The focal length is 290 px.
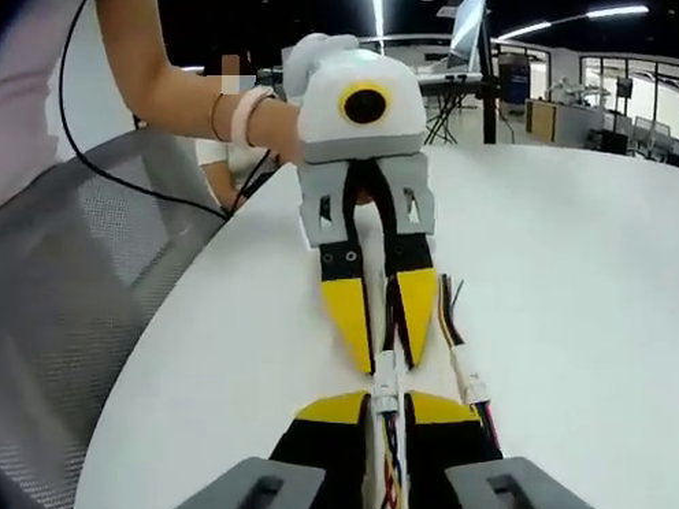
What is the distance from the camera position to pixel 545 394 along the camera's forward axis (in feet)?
0.33

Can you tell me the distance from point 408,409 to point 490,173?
381 millimetres

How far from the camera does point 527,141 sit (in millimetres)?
3464

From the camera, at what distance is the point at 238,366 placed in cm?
15.6

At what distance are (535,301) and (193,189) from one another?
0.38m

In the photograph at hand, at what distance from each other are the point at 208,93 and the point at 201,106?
0.02m

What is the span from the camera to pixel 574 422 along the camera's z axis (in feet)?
0.27

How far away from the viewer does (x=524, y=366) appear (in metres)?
0.12

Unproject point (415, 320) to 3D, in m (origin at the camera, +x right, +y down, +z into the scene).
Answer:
(0.036, 0.032, 0.134)

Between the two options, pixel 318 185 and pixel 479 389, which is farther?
pixel 318 185

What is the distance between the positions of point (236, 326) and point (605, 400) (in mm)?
226

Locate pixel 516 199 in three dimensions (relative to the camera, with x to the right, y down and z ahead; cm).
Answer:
(20.0, -6.7, 28.2)

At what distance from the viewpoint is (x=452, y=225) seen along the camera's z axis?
9.93 inches

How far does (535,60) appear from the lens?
3.90m

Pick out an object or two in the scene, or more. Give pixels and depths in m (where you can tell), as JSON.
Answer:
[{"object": "plugs", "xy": [386, 381], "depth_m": 0.123}, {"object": "spare cable", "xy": [464, 379]}]

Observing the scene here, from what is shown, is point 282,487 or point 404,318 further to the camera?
point 404,318

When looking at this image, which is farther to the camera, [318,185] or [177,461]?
[318,185]

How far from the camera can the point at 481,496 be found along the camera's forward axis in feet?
0.13
